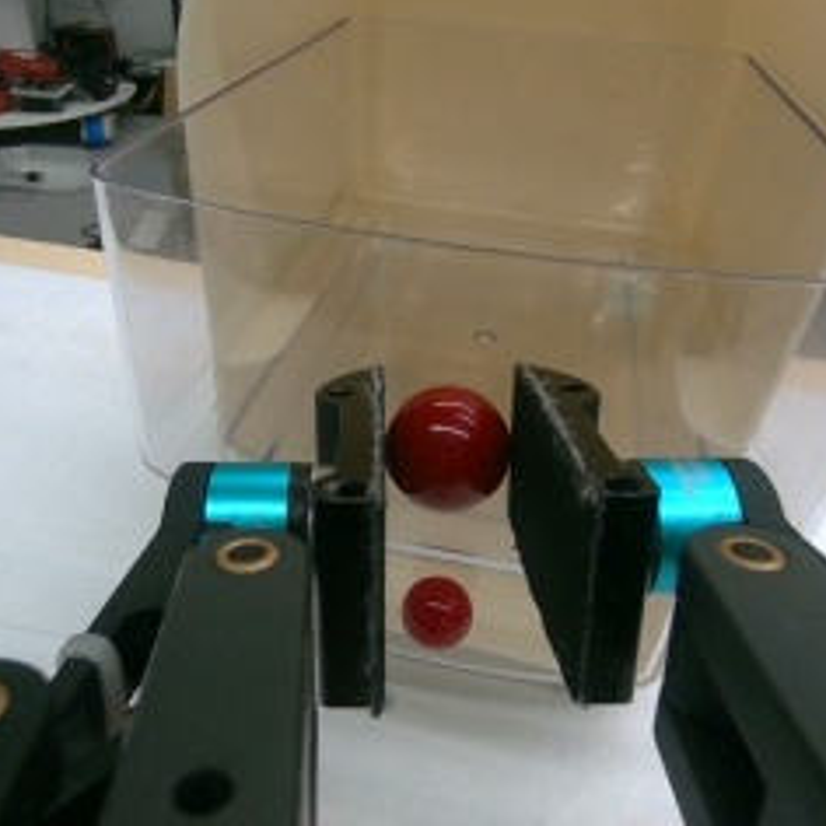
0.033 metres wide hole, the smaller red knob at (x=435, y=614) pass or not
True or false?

True.

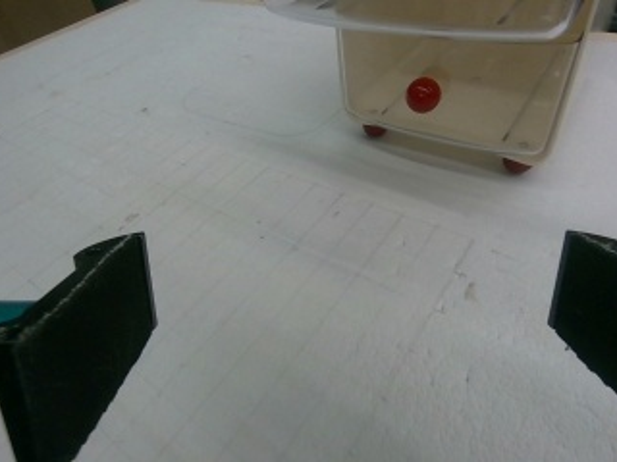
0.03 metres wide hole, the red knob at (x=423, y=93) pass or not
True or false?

True.

